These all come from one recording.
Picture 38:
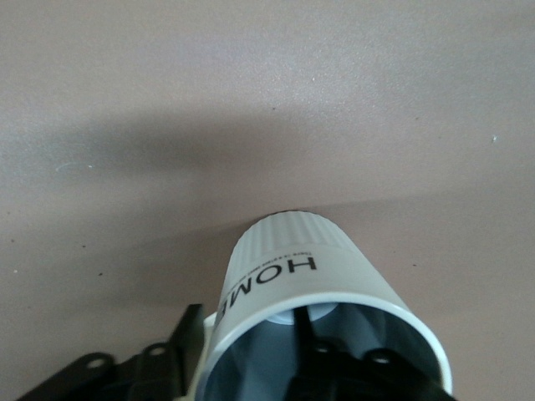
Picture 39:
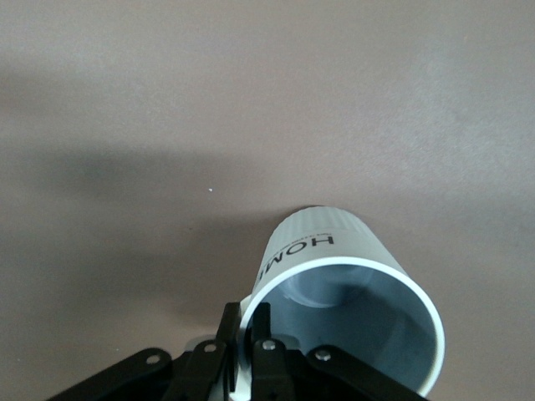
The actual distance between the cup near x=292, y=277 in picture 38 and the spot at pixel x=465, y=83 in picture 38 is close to 14.5 cm.
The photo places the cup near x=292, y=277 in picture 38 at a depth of 11.3 cm.
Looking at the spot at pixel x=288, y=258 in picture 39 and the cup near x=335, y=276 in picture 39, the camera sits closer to the spot at pixel x=288, y=258 in picture 39.
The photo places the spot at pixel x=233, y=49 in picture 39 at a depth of 21.4 cm.
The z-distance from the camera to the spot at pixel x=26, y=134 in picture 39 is 22.9 cm.
